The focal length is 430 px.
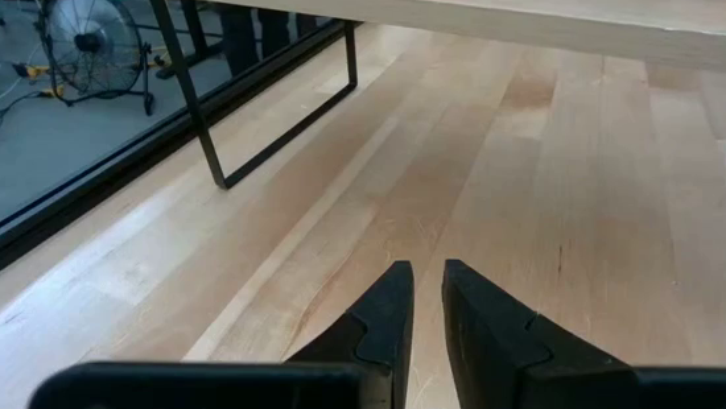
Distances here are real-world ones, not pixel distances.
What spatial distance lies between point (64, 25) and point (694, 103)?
3.090 meters

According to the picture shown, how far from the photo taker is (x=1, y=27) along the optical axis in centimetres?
335.0

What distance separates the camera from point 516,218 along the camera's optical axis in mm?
286

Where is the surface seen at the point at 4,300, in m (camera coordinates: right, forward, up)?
(-0.204, 0.255, -0.055)

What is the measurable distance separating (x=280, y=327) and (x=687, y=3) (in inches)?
9.33

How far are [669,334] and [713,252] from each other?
0.270 ft

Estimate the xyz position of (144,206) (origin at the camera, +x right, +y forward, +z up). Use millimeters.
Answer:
(-157, 318, -1)

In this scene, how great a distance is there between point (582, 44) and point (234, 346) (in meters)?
0.209

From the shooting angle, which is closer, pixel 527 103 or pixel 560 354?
pixel 560 354

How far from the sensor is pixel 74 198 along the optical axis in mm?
316

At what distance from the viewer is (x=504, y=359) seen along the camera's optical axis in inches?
2.49

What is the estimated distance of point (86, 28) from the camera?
2.504 metres

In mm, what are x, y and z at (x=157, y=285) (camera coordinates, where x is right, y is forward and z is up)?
(-120, 257, -48)

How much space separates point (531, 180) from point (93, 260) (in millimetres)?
305

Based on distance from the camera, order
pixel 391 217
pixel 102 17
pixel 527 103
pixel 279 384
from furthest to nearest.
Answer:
pixel 102 17, pixel 527 103, pixel 391 217, pixel 279 384

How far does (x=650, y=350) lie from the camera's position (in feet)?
0.666

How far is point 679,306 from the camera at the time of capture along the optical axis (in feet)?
0.729

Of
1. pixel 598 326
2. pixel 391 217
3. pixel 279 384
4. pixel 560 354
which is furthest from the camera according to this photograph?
pixel 391 217

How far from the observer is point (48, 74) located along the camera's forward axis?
8.909 feet

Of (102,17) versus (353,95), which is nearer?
(353,95)

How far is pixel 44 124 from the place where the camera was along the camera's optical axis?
2138mm

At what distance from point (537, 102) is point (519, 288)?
0.252 metres

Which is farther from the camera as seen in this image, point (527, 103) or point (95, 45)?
point (95, 45)
